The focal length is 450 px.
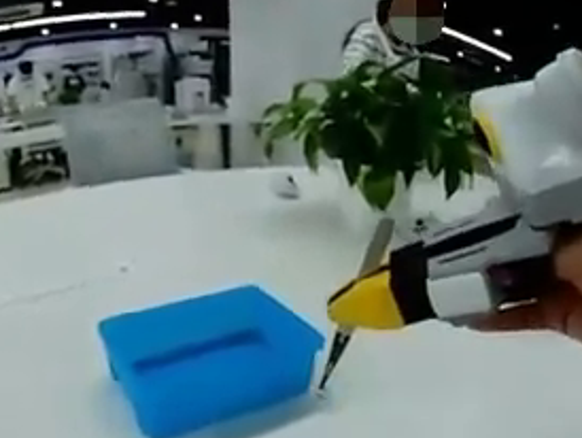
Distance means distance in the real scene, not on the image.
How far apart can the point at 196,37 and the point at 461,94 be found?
5210 mm

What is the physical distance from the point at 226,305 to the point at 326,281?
0.669ft

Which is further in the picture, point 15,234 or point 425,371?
point 15,234

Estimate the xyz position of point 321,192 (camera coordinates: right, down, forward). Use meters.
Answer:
(0.074, -0.064, 1.069)

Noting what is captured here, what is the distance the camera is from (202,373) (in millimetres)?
383

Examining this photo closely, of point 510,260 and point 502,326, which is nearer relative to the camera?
point 510,260

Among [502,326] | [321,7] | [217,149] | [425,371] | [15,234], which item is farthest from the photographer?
[217,149]

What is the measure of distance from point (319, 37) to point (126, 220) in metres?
2.65

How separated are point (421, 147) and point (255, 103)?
303.5 centimetres

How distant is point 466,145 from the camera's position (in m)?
0.72

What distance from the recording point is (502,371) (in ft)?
1.46

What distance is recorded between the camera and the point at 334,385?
1.283 feet

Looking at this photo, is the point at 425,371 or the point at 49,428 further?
the point at 425,371

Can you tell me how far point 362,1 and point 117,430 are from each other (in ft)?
10.25

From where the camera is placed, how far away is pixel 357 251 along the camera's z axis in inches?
28.43

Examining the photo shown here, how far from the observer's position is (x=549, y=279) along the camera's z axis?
20.5cm

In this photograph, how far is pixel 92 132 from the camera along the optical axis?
1.58 metres

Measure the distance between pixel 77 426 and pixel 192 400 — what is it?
102 millimetres

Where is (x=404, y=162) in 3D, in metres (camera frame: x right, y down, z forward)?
(0.185, -0.098, 0.716)

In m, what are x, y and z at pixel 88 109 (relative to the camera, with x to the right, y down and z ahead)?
(-0.735, -0.459, 1.576)

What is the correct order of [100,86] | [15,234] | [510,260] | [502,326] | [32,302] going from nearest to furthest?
[510,260], [502,326], [32,302], [15,234], [100,86]

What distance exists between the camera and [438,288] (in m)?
0.21

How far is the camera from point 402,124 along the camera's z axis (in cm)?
68.5
